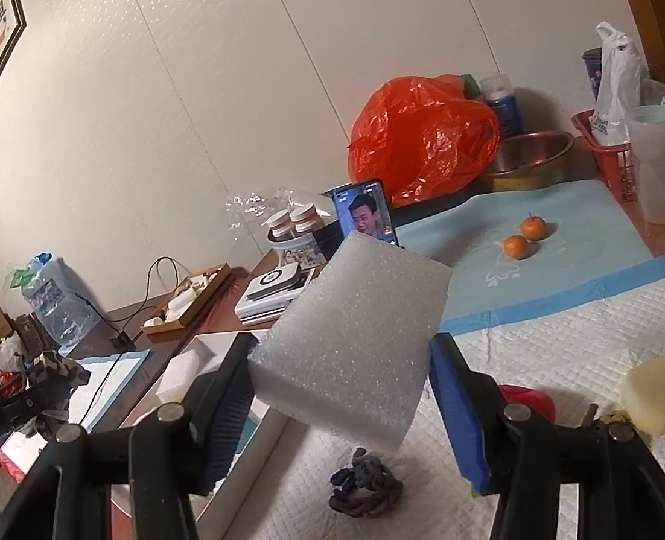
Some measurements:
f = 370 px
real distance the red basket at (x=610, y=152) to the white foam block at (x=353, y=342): 49.0 cm
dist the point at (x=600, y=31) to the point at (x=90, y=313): 210.3 cm
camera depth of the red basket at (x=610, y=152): 38.4 cm
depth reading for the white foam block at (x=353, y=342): 11.8 cm
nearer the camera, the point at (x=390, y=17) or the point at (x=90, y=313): the point at (x=390, y=17)
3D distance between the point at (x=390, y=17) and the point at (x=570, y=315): 70.0 cm
